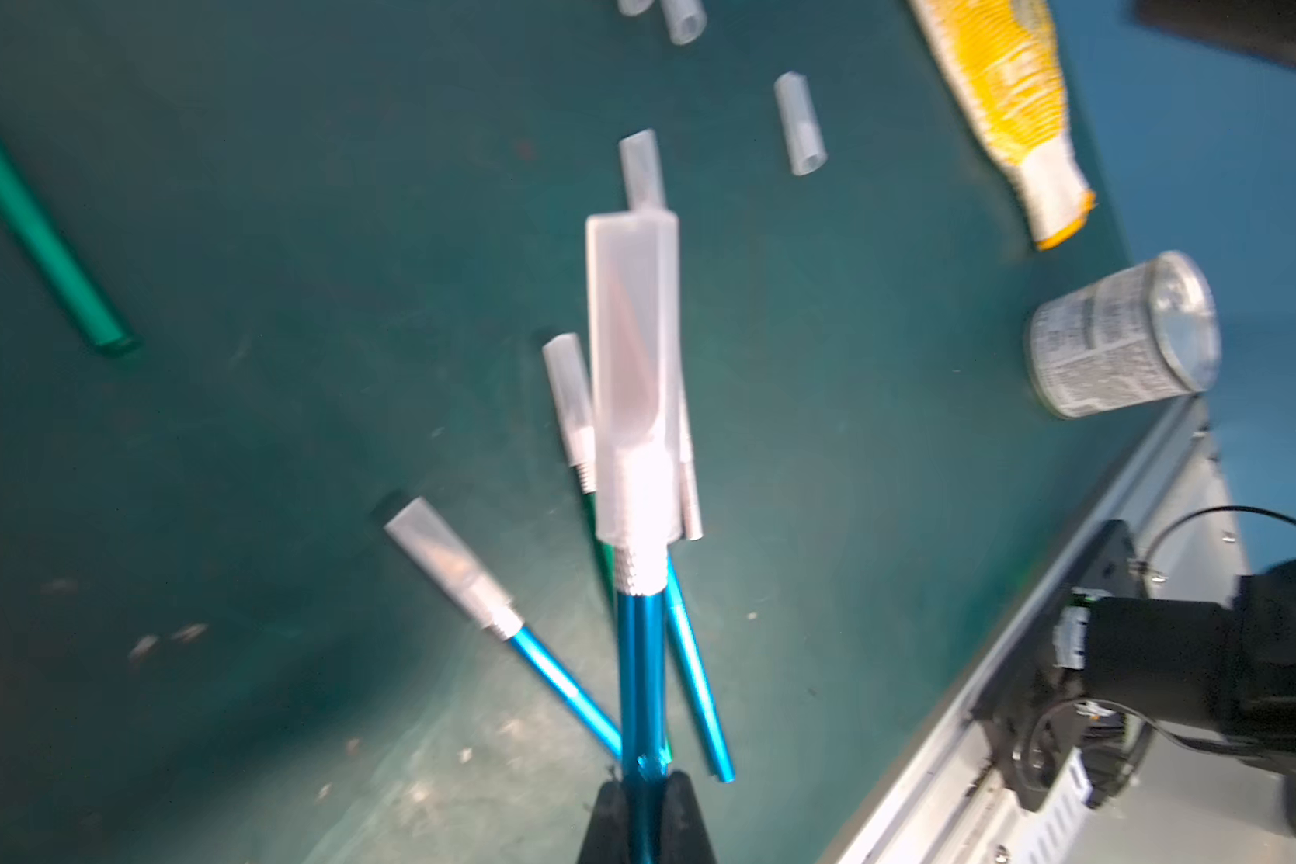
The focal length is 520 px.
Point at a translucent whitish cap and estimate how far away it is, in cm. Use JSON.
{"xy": [418, 531], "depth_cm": 15.1}
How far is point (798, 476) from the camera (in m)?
0.224
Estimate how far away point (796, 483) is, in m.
0.223
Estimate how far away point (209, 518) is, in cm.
13.0
